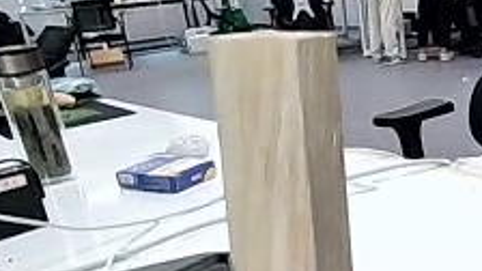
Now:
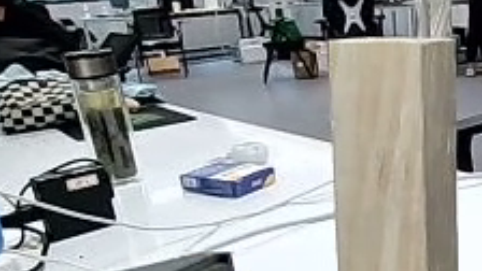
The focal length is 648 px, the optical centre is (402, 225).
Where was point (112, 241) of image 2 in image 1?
[46, 243]
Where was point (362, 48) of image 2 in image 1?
[241, 45]
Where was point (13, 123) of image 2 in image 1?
out of view
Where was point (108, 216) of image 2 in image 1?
[39, 217]
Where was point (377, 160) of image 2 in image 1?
[262, 155]
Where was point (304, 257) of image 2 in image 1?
hidden
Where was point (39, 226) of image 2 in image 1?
out of view
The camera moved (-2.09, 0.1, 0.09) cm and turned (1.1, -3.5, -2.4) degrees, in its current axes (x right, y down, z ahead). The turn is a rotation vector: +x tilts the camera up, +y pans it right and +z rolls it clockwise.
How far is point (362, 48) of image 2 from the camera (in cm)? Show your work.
In image 1: (241, 45)
Lens distortion: small
Without the rotation = (241, 45) rotated by (-1.1, 3.5, 2.4) degrees = (290, 55)
Shift in x = 290 - 362 = -72 px
Pixels from centre = 290 - 402 = -112 px
Depth = (focal length × move right - pixels from centre × move ahead) / shift = (648 × (-2.09) - (-112) × 0.09) / (-72) = (-1354.32 - (-10.08)) / (-72) = -1344.24 / (-72) = 18.7 cm
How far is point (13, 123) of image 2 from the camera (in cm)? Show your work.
In image 1: out of view, so can't triangulate
Depth by eye ≈ 132.5 cm
